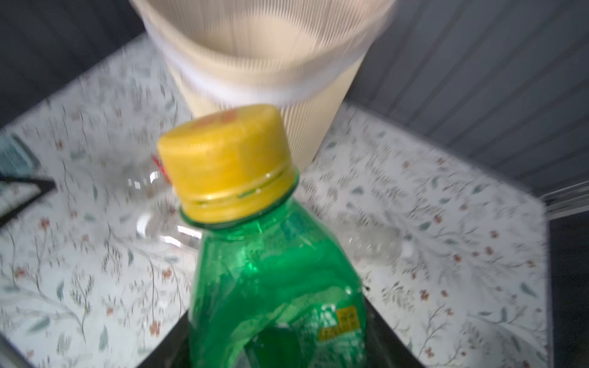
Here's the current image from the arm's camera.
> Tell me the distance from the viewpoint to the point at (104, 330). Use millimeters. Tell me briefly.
That's 316 mm.
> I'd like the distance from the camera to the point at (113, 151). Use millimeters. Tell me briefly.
It's roughly 444 mm from the lens.
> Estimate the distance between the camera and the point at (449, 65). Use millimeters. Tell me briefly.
Its depth is about 407 mm.
